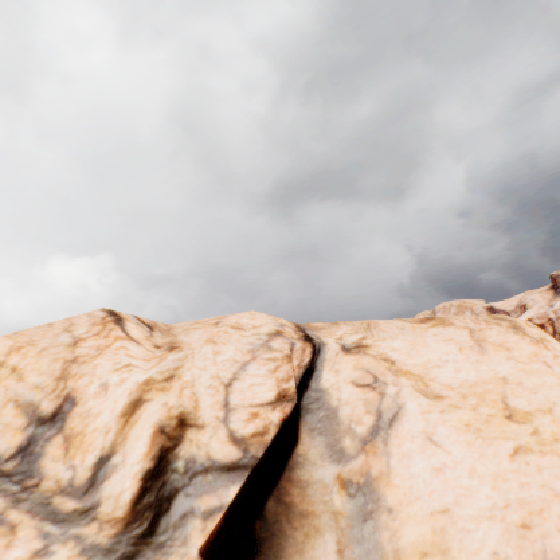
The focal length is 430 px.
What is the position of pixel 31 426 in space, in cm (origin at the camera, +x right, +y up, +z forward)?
(-302, -182, 568)

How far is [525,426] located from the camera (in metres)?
7.51

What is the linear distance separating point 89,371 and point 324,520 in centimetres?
392

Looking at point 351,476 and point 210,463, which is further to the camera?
point 351,476

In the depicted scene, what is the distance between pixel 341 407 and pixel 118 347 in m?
3.96

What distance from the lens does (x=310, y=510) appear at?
6387 millimetres

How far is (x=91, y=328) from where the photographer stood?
23.6ft

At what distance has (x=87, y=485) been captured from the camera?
5.22 m

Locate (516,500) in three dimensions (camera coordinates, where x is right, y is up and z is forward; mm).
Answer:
(3676, -3429, 6375)

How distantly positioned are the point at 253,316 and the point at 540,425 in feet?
19.0

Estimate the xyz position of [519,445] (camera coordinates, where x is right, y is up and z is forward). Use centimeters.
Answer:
(420, -291, 718)

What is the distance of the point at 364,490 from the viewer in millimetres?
6595

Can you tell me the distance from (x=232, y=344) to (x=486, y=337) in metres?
6.43

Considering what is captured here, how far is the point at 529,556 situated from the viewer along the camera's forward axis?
5.72 m

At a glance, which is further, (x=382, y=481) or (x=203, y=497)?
(x=382, y=481)

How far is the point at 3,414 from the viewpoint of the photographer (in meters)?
5.82

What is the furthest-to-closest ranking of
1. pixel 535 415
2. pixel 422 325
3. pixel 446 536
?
pixel 422 325
pixel 535 415
pixel 446 536

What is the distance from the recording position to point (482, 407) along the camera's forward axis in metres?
7.86

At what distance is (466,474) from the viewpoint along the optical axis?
22.1 ft

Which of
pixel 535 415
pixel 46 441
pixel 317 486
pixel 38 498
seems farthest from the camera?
pixel 535 415

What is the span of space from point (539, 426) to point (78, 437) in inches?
295

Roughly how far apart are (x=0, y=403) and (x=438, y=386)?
7.13m

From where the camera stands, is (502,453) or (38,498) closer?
(38,498)
